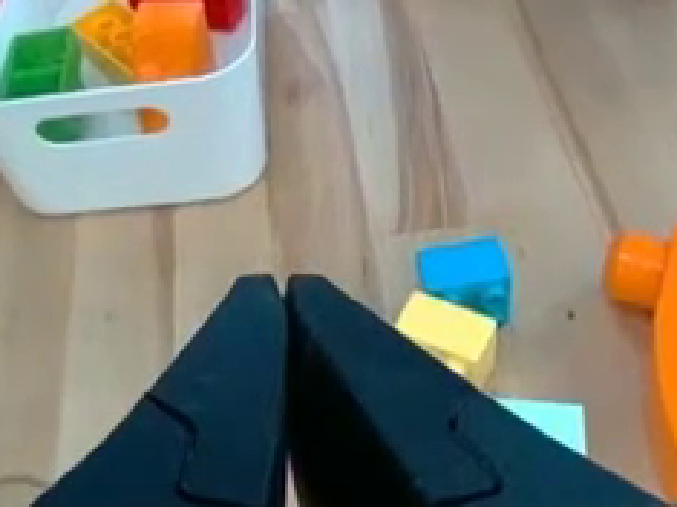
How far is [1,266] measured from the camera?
418 millimetres

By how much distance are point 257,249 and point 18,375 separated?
115mm

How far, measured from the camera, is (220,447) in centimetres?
6.7

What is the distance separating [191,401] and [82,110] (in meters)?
0.325

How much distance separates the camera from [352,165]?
0.440 m

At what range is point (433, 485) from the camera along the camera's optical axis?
0.066m

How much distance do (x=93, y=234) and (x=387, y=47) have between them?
0.181 m

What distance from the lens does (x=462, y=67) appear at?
47.3cm

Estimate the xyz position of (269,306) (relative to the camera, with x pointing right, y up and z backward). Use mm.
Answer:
(-7, -5, -97)

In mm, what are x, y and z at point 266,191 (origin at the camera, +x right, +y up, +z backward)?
(-35, 29, -434)

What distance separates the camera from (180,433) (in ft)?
0.228

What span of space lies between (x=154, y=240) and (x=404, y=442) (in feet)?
1.182

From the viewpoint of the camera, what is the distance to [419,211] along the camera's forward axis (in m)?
0.420

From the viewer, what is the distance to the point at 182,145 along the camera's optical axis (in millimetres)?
402

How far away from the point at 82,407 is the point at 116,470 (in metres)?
0.323

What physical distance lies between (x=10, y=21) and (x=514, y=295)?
28.1 cm

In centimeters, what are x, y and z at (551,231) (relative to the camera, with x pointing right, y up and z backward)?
(8.7, 1.0, -40.8)

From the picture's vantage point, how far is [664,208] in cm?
41.1
